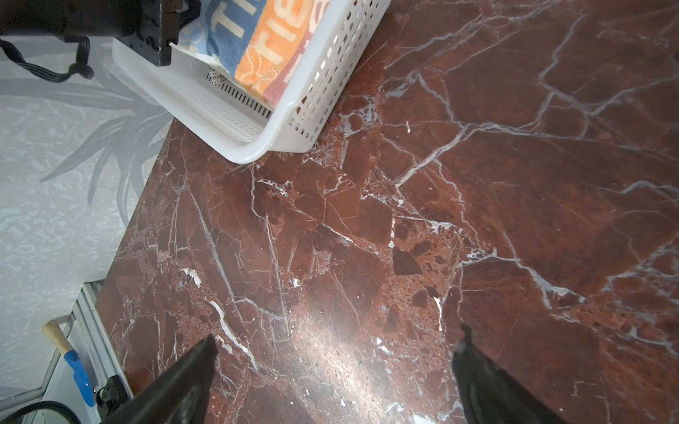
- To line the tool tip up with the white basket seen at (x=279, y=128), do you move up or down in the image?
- up
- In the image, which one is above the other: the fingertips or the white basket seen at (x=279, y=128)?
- the white basket seen at (x=279, y=128)
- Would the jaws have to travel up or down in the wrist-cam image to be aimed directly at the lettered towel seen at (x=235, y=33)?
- up
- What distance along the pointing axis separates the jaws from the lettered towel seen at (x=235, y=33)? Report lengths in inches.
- roughly 12.1 inches
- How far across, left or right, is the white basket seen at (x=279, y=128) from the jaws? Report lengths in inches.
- 1.5 inches to the left
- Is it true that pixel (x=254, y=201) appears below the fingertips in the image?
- no
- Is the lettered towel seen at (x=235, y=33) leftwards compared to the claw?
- yes
